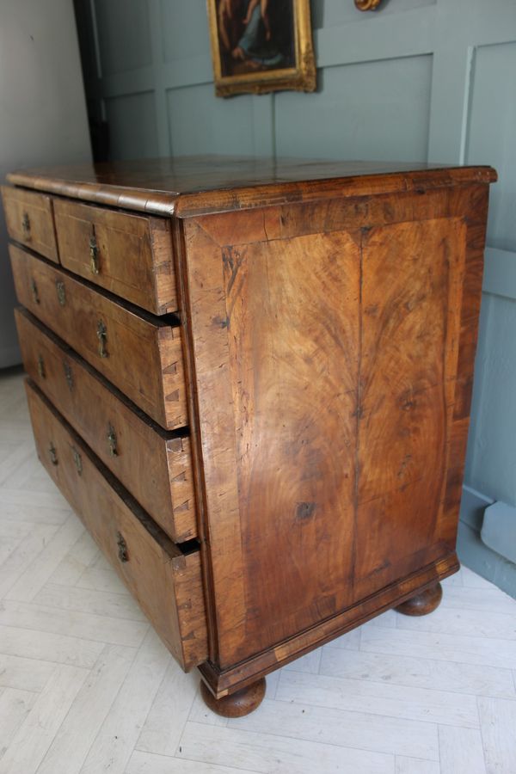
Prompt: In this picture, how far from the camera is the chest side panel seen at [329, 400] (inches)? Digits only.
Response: 67.2

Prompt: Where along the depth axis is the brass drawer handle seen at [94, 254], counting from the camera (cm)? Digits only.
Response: 172.8

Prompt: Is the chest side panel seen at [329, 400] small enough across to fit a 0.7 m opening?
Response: Yes.

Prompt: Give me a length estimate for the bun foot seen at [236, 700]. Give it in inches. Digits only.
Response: 4.2

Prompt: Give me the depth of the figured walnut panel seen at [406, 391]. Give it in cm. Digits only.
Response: 179.5

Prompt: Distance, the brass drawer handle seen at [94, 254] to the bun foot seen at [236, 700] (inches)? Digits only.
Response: 32.2

